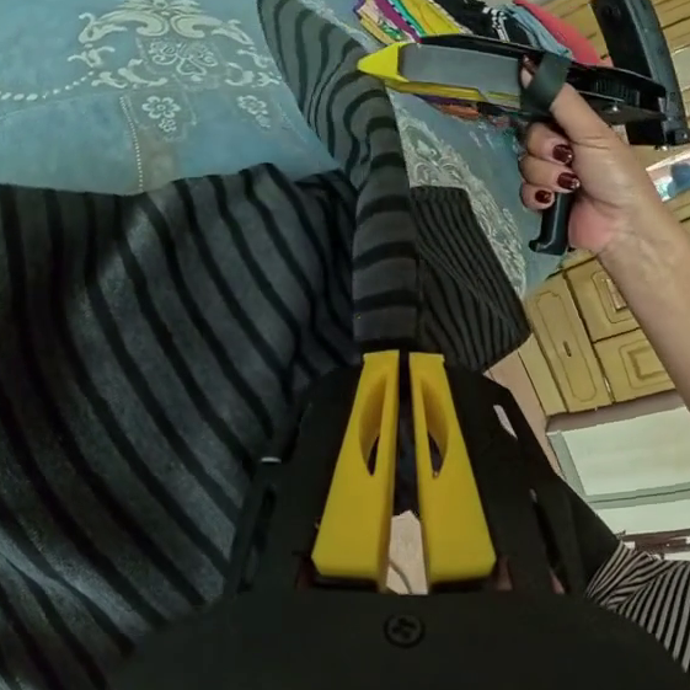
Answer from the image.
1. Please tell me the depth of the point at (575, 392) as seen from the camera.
2456 millimetres
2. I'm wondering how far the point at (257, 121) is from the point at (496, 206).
864 millimetres
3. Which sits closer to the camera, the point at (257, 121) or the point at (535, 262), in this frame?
the point at (257, 121)
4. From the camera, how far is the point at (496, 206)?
1078 millimetres
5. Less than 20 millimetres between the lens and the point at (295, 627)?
no
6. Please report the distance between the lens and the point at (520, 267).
1016 millimetres
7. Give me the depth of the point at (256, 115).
558 millimetres
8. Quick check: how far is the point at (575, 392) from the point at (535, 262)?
1940 millimetres
